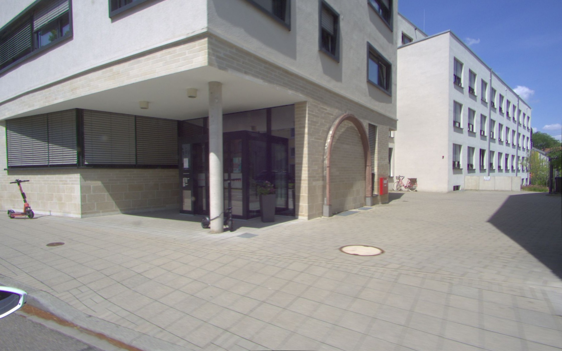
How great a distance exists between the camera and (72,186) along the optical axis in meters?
9.28

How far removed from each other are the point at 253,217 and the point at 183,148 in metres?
3.40

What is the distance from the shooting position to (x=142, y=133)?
10.4 meters

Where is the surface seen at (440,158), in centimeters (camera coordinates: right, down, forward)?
(1134, -151, 2050)

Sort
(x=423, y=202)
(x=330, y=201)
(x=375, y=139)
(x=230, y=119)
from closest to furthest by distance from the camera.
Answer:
1. (x=330, y=201)
2. (x=230, y=119)
3. (x=375, y=139)
4. (x=423, y=202)

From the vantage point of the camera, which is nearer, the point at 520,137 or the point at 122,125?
the point at 122,125

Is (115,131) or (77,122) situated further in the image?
(115,131)

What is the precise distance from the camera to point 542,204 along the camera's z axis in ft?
42.0

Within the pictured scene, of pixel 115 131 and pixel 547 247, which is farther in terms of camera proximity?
pixel 115 131

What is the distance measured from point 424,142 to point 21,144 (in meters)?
22.9

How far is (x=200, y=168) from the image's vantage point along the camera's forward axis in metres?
9.41

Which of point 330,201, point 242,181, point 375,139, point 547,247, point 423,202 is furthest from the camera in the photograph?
point 423,202

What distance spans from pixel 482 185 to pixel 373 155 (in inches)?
578

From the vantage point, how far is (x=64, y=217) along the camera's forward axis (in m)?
8.91

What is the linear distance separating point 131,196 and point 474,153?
26.5m

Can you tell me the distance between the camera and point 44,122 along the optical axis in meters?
9.93

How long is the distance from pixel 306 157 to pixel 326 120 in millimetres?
1528

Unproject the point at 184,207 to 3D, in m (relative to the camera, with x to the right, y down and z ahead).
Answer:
(-3.79, 1.00, 11.21)

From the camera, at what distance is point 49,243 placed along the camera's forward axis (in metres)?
5.81

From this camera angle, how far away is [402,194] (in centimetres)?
1915

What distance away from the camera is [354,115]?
10.5 m

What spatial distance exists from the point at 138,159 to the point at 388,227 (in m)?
8.58

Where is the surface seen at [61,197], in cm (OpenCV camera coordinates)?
(-731, 54, 958)
